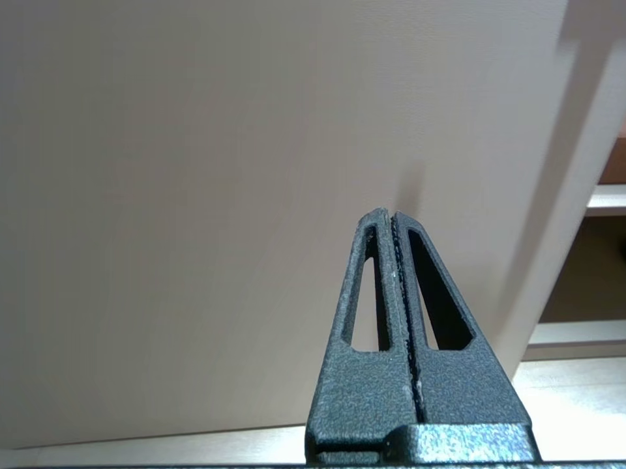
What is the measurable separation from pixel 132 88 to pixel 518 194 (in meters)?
0.424

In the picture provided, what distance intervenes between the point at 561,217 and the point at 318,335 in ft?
1.231

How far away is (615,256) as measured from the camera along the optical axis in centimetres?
99.5

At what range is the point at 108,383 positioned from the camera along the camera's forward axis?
2.367 feet

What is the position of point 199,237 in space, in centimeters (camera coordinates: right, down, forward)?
(-13.5, 0.4, 52.4)

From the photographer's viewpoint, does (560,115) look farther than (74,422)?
No

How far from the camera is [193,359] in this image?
0.683 m

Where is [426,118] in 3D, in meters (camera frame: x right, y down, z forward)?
(0.115, -0.118, 0.425)

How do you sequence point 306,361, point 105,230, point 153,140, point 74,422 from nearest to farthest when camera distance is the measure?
point 153,140
point 105,230
point 306,361
point 74,422

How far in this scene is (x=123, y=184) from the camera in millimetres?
475

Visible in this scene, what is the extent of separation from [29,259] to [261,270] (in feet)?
0.914

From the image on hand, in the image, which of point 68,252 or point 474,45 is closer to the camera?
point 474,45

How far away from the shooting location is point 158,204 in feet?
1.616

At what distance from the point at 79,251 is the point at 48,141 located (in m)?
0.146

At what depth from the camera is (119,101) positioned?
1.369ft

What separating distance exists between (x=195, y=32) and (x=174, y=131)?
9.9cm

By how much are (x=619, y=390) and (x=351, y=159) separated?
0.798 m

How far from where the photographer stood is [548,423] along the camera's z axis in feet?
2.527

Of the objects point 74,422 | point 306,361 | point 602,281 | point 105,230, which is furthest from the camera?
point 602,281

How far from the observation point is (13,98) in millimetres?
416

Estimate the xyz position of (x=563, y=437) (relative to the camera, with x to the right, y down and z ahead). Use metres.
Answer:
(0.470, 0.383, 0.752)

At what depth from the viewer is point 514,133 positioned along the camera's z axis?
0.434 m

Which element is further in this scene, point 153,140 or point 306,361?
point 306,361
